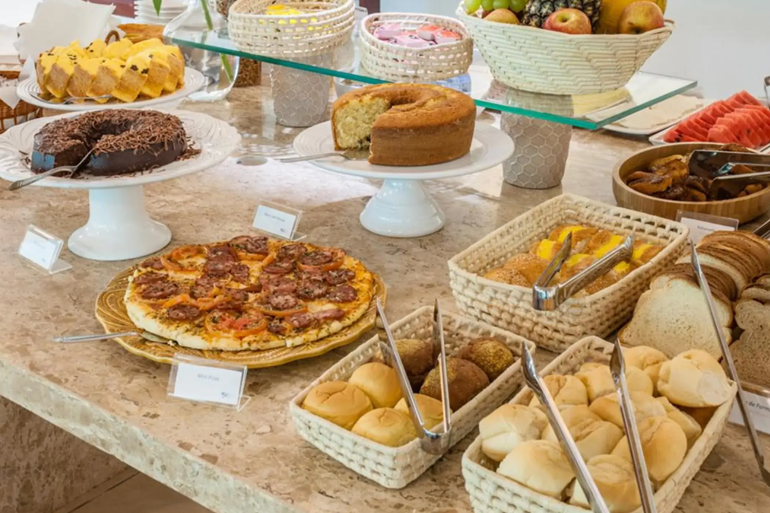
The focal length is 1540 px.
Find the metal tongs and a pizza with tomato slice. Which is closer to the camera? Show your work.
Metal tongs: at (735, 375), depth ≈ 156.5 cm
Pizza with tomato slice: at (248, 294), depth ≈ 181.0 cm
Comparison: 156.5 < 181.0
Closer to the camera: metal tongs
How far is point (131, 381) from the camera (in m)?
1.696
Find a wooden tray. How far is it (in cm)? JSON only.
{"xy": [252, 360], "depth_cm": 167.9}
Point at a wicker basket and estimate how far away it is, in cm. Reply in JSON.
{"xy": [408, 453], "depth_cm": 149.4}
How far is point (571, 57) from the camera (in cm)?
193.3
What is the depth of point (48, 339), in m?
1.779
